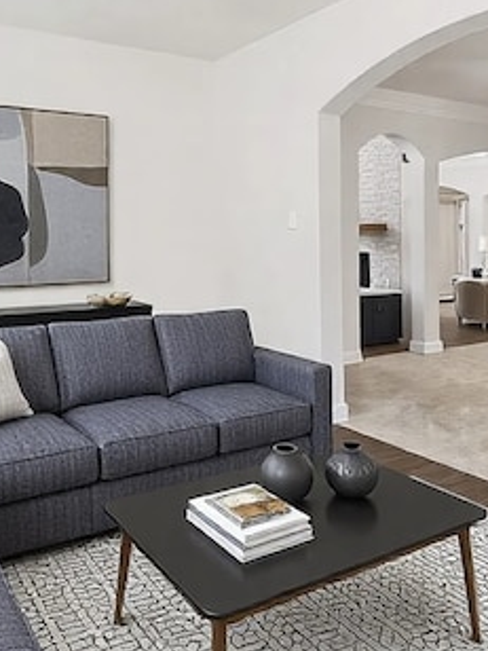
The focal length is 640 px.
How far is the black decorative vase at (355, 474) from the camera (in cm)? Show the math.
Opposite edges: (352, 441), (352, 500)
True size ≈ 18.4 cm
Apparent size = 500 - 441 = 59 px
Depth = focal length × true size / apparent size = 640 × 18.4 / 59 = 199.6 cm
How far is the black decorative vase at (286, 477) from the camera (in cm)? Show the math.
Opposite edges: (263, 457), (311, 490)
True size ≈ 17.9 cm
Apparent size = √((311 - 263)² + (490 - 457)²) = 58 px
Depth = focal length × true size / apparent size = 640 × 17.9 / 58 = 197.5 cm
